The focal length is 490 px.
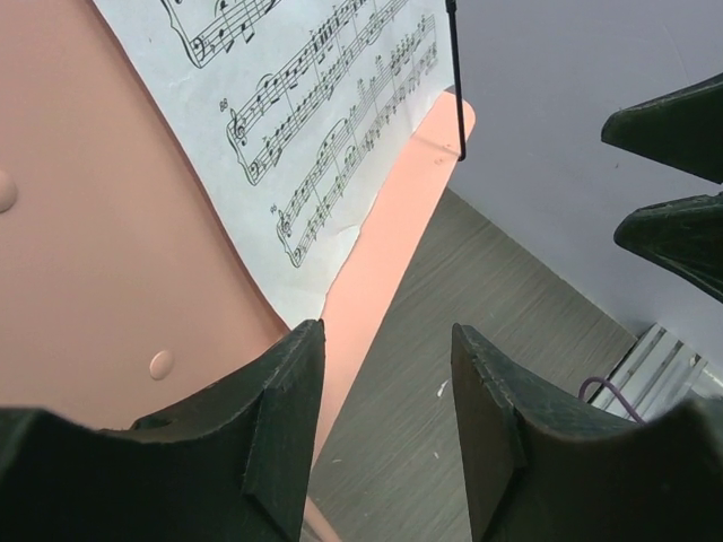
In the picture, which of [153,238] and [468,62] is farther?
[468,62]

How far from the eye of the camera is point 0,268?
0.099m

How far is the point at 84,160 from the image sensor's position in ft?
0.362

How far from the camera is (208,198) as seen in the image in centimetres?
14.2

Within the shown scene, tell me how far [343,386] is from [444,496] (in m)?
0.478

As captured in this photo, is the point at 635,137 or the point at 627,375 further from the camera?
the point at 627,375

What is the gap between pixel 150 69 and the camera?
0.119 meters

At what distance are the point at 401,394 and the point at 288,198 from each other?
521 millimetres

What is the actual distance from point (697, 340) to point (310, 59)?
29.88 inches

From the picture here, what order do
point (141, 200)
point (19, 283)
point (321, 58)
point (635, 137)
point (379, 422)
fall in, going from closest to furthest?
point (19, 283)
point (141, 200)
point (321, 58)
point (635, 137)
point (379, 422)

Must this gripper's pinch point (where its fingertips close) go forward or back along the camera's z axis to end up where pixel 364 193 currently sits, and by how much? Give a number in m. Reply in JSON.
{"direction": "forward", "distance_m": 0.085}

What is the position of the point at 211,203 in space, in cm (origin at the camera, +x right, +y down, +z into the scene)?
(-4.3, -1.9, 14.4)

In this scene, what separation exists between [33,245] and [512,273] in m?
0.743

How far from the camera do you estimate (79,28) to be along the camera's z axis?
0.342 ft

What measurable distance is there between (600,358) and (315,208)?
2.117ft

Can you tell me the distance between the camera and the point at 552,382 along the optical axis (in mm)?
676

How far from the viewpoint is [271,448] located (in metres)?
0.088

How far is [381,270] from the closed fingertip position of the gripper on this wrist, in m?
0.072

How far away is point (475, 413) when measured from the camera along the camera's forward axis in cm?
10.5

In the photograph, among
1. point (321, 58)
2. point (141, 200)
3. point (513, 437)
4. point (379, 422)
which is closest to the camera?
point (513, 437)

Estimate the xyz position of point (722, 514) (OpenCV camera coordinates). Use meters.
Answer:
(0.025, 0.017, 0.031)

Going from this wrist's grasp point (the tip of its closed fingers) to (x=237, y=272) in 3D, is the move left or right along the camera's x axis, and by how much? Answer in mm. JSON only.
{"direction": "left", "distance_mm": 48}

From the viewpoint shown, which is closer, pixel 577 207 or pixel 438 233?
pixel 577 207

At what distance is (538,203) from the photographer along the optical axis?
0.773m

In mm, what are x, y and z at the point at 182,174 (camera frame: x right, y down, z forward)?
(-48, -26, 135)

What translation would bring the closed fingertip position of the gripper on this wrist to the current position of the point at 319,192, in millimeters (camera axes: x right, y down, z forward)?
(-24, -50, 50)

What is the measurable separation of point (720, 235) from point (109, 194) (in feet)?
0.592
